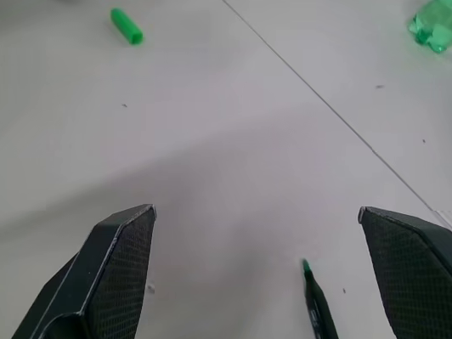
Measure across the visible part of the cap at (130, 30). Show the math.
Physical span ≈ 3.3 cm
Endpoints: (111, 9), (141, 43)
Apparent span = √((141 - 111)² + (43 - 9)²) = 45 px
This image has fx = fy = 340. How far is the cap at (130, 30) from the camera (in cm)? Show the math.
Distance from the camera = focal length · physical span / apparent span = 340 · 3.3 / 45 = 24.9 cm
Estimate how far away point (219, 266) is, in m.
0.17
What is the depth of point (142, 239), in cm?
9.0
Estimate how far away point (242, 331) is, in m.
0.16
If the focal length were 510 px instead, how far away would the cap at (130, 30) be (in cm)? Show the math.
Distance from the camera = focal length · physical span / apparent span = 510 · 3.3 / 45 = 37.4 cm
